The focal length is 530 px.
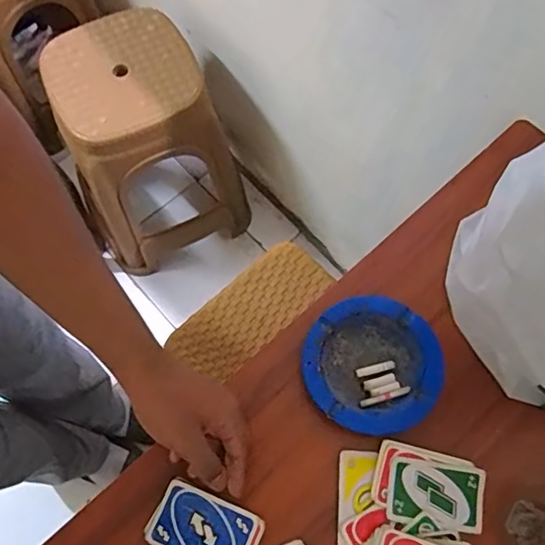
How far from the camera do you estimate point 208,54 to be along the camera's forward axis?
117.0 cm

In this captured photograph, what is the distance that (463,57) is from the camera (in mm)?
648

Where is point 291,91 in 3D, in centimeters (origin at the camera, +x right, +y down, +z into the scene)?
(3.6, -33.1, 101.3)

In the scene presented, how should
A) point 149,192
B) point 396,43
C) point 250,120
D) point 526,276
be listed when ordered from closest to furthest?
point 526,276
point 396,43
point 250,120
point 149,192

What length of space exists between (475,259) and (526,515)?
0.713ft

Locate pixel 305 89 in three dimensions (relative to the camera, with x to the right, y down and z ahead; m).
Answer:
(0.059, -0.322, 0.972)

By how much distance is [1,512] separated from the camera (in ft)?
4.456

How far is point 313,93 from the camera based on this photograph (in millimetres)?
959

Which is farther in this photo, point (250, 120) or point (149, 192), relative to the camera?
point (149, 192)

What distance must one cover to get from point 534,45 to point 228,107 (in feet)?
2.624

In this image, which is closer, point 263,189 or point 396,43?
point 396,43

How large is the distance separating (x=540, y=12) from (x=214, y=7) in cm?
66.7

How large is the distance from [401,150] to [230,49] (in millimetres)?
436

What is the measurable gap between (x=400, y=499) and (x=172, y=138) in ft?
2.427

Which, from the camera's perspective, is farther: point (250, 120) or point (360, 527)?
point (250, 120)

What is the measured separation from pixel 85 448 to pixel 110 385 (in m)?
0.130

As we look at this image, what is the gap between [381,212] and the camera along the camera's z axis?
1043 mm

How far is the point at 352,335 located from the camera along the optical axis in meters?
0.530

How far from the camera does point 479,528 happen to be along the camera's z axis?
45.8 cm

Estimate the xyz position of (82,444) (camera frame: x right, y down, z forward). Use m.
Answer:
(-0.374, 0.340, 1.027)

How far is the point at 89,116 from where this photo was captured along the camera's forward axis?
0.967m

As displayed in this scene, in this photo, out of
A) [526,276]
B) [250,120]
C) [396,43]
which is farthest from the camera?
[250,120]

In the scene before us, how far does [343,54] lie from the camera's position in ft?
2.702
